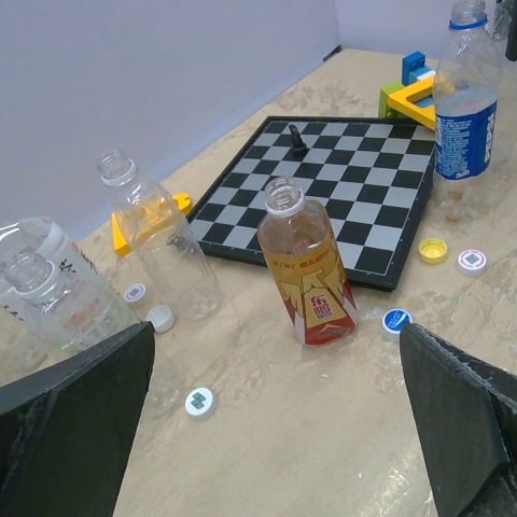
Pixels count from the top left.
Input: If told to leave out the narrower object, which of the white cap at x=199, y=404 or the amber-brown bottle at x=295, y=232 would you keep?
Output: the amber-brown bottle
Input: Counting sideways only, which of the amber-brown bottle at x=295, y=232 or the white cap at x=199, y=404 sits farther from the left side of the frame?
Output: the amber-brown bottle
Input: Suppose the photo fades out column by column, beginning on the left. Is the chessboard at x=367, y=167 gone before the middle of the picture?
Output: no
